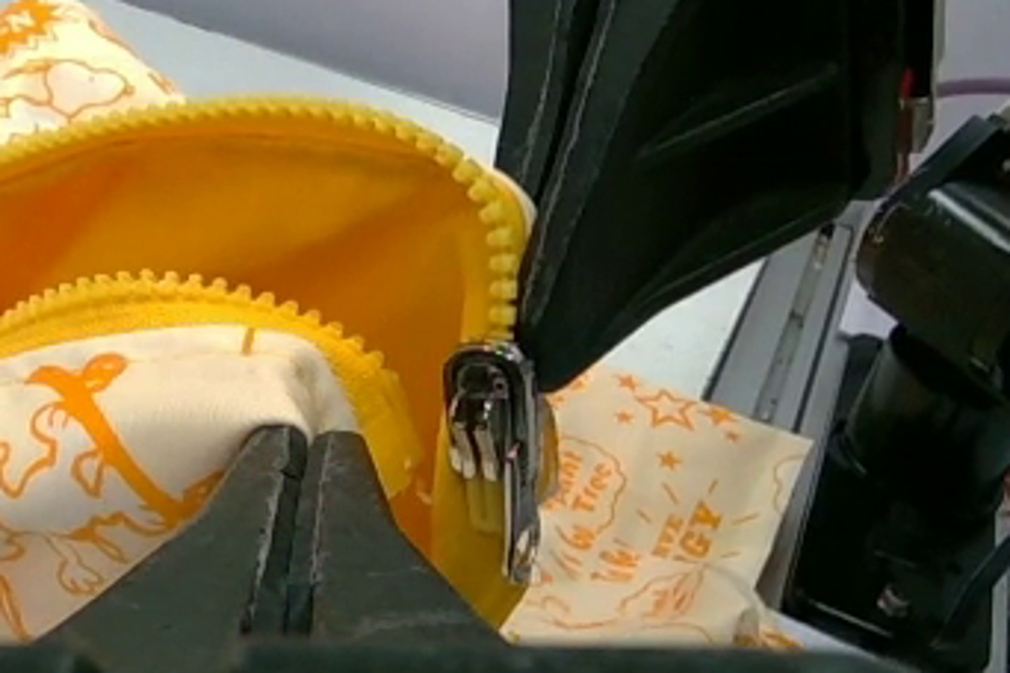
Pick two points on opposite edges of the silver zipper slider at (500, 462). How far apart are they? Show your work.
Actual size ≈ 1.3 cm
Edge pixels: (454, 467), (545, 459)
Apparent size = sqrt((545 - 454)^2 + (467 - 459)^2) = 91 px
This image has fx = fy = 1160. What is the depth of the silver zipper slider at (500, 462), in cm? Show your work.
Distance from the camera = focal length * actual size / apparent size = 1160 * 1.3 / 91 = 16.6 cm
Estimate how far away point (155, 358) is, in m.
0.155
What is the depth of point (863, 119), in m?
0.196
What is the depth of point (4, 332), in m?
0.180
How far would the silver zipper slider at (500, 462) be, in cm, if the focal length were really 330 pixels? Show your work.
Distance from the camera = focal length * actual size / apparent size = 330 * 1.3 / 91 = 4.7 cm
